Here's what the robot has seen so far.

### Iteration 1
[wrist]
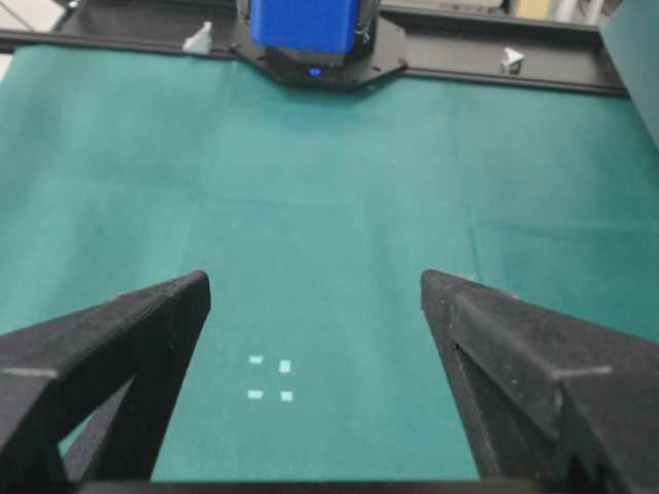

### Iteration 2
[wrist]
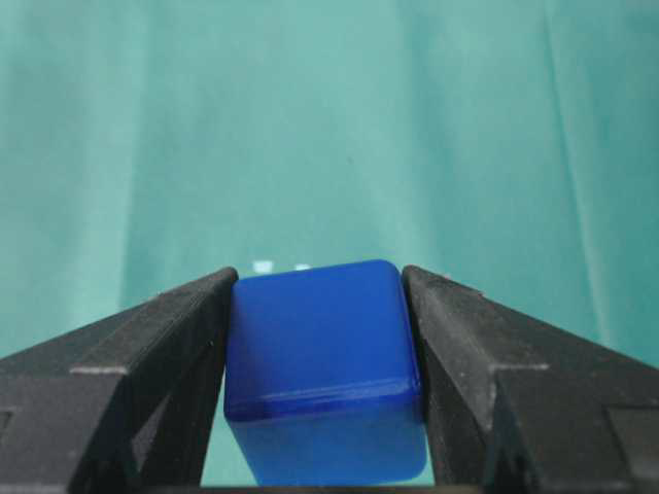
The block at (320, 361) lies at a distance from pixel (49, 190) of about 0.265 m.
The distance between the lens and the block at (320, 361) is 0.133 m.
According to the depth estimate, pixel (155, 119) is 0.367 m from the camera.
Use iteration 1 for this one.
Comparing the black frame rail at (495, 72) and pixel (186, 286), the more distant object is the black frame rail at (495, 72).
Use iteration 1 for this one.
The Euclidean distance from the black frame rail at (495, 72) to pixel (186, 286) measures 0.671 m.
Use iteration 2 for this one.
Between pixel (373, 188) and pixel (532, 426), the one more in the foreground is pixel (532, 426).
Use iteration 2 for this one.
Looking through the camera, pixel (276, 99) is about 0.377 m away.
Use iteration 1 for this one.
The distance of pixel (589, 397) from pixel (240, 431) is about 0.346 m.
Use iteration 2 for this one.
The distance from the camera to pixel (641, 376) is 0.085 m.
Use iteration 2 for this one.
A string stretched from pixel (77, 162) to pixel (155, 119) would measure 0.047 m.
